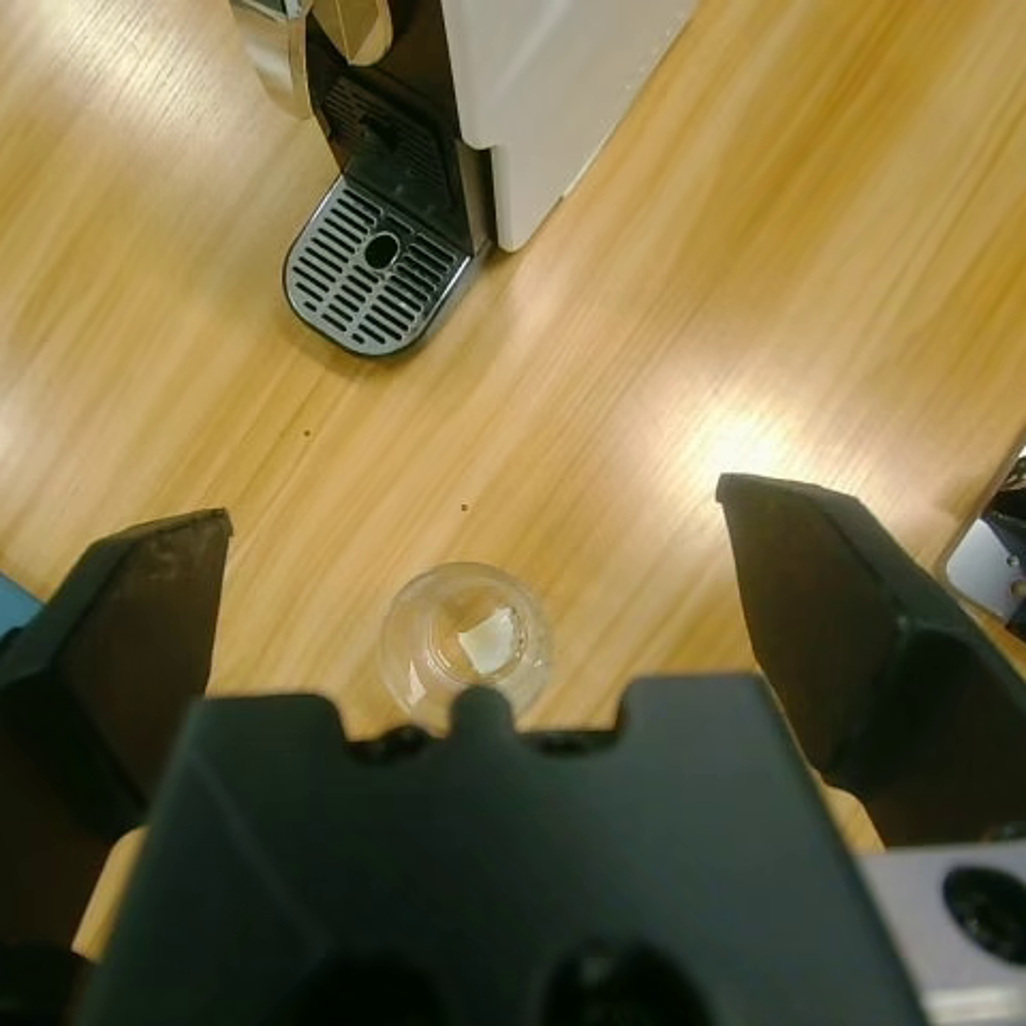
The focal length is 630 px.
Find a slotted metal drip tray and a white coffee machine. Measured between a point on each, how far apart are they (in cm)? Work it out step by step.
Slotted metal drip tray: at (372, 276), depth ≈ 32.6 cm
White coffee machine: at (464, 112), depth ≈ 22.1 cm
Gap in the image plane ≈ 5.0 cm
Depth gap = 32.6 - 22.1 = 10.5 cm
Straight-line distance = √(gap in the image plane² + depth gap²) = √(5.0² + 10.5²) = 11.6 cm
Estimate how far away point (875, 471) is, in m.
0.326
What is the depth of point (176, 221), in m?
0.362
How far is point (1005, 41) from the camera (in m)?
0.329
